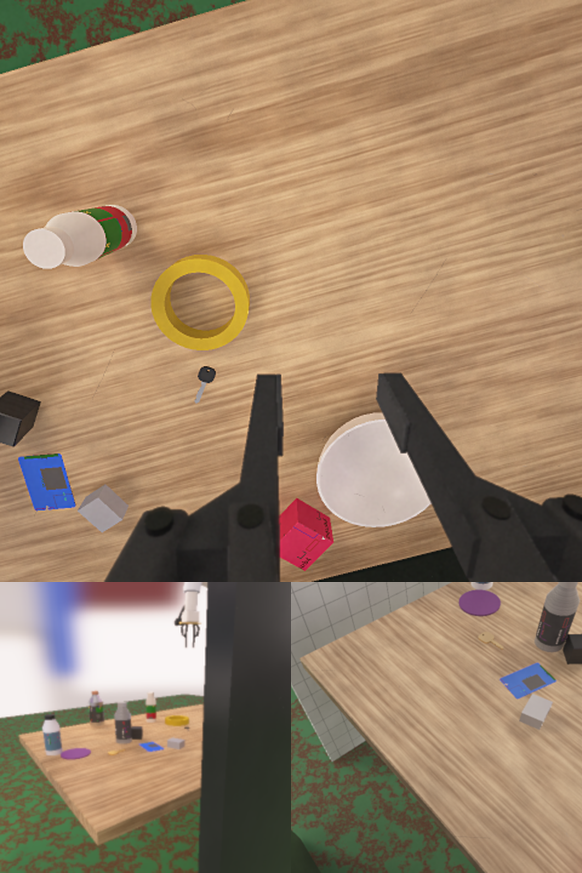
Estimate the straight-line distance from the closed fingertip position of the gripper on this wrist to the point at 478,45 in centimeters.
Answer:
41.4

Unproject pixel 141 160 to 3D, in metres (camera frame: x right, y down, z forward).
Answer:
(-0.154, -0.134, 0.398)

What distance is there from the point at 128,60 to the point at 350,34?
21.5 cm

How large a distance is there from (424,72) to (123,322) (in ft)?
1.375

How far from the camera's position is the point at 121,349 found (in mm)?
457

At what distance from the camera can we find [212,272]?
0.410 meters

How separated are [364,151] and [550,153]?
0.662 ft

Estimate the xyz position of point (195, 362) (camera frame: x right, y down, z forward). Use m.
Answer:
(-0.114, 0.085, 0.465)

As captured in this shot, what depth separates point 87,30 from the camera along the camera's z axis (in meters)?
0.906

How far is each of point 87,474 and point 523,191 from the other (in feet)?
2.068

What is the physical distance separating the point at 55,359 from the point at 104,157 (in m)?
0.242

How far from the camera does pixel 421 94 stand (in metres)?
0.390

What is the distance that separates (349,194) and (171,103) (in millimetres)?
202

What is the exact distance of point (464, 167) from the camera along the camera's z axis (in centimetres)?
41.2

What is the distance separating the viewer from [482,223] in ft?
1.411

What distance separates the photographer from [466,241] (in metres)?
0.435

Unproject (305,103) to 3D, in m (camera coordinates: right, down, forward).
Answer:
(0.015, -0.189, 0.388)

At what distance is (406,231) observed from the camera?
1.408 feet

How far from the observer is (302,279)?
1.446ft
